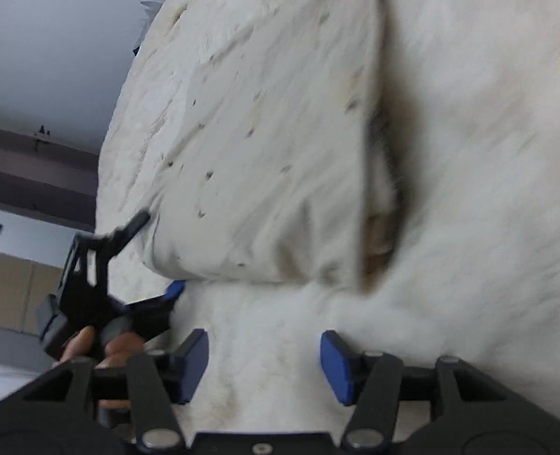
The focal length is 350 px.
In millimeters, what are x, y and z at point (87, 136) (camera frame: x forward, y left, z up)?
(2494, 1572, 789)

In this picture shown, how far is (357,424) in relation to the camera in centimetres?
6.0

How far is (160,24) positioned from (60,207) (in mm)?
2282

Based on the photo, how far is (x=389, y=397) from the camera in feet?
0.23

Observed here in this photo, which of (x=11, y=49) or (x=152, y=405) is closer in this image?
(x=152, y=405)

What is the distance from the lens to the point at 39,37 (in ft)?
5.74

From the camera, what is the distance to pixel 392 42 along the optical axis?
0.544 feet

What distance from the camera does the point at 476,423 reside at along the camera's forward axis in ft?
0.18

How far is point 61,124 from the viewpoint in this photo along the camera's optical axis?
234.6 centimetres

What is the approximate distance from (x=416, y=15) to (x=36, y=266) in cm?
167.4

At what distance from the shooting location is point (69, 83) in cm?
211.0

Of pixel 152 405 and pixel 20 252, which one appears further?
pixel 20 252

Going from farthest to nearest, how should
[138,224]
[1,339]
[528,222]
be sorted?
[1,339]
[138,224]
[528,222]

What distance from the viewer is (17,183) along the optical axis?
8.247 ft

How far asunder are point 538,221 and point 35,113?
3.08 m

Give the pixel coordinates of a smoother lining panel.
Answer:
[255, 138]

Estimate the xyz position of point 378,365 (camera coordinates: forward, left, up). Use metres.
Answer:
(0.088, -0.028, -0.038)

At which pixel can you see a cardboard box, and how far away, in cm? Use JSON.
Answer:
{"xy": [3, 292], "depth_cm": 109.8}

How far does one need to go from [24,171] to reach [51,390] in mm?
3303
